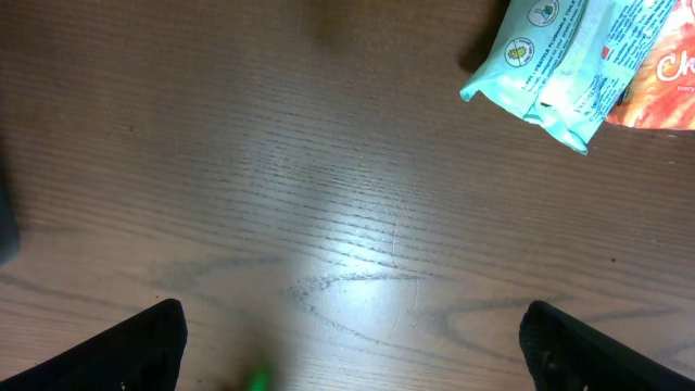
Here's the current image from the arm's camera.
> Of point x=214, y=351 and point x=570, y=262, is the latter farther from the camera? Return JSON.
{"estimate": false}
> Of point x=354, y=140 and point x=622, y=292, is the latter farther from the camera? Return JSON.
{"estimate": true}
> Of point x=58, y=232 and point x=252, y=367, is the latter farther from the camera? Return JSON.
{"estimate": true}
